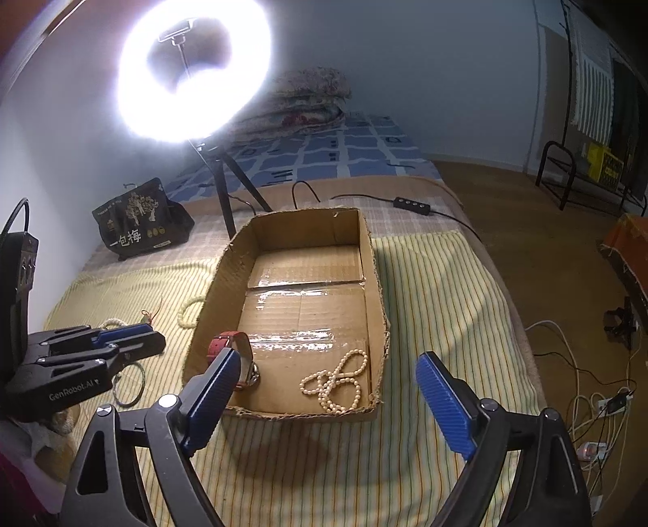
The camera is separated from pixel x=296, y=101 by 0.878 m.
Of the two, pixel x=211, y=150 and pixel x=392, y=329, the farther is pixel x=211, y=150.
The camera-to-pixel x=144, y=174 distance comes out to 0.712 m.
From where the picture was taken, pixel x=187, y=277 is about 0.369 m away.
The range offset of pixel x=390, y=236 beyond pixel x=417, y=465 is 0.215 m.
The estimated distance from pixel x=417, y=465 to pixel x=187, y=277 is 0.407 m.
